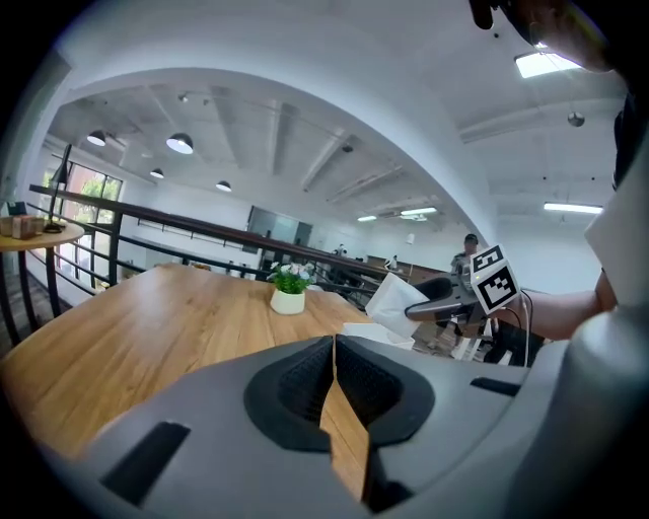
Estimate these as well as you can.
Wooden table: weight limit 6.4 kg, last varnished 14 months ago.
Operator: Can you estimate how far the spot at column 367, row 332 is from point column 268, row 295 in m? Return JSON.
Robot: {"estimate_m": 0.45}
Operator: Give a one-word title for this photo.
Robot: Workspace
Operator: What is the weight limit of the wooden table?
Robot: 6.4 kg
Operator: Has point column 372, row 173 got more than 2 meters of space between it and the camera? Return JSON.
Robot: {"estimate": true}
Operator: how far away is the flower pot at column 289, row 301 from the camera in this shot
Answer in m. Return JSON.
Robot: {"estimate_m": 0.54}
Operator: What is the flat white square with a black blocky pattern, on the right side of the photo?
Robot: It is a printed visual marker, like the ones cameras use for tracking.
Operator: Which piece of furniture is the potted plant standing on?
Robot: The potted plant is standing on a wooden table.
